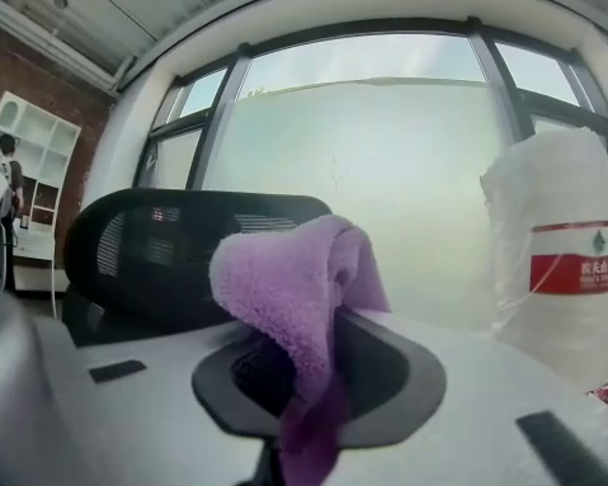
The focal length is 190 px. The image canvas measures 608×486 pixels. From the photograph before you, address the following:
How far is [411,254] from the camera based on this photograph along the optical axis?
0.707m

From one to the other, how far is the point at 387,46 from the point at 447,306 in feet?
4.905

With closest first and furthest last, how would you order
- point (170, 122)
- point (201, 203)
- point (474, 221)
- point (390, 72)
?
point (201, 203) < point (474, 221) < point (390, 72) < point (170, 122)

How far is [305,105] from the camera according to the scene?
0.906 meters

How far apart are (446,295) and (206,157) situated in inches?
57.55

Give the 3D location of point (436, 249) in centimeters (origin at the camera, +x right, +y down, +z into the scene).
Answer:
(52.5, 4.0, 67.0)

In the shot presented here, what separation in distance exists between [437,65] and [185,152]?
6.108ft

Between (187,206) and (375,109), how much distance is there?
37.70 inches

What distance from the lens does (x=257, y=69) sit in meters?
1.112

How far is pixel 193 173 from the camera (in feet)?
3.418

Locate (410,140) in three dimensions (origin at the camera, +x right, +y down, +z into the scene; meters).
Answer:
(0.481, -0.455, 0.704)

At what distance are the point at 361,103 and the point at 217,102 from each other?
951 millimetres

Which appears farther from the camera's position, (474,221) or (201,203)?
(474,221)

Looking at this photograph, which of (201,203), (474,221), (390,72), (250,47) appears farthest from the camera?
(250,47)

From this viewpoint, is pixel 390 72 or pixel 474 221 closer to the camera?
pixel 474 221

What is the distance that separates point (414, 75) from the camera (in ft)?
2.275

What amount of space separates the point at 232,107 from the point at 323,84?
0.671 metres

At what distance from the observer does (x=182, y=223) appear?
0.696 feet

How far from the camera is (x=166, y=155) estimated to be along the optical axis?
142.8cm

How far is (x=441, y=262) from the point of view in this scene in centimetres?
66.2

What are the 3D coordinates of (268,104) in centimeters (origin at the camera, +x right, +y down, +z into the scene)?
(-24.0, -85.5, 100.2)

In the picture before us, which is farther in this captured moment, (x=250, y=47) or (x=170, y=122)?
(x=170, y=122)

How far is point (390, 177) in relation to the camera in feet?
2.432
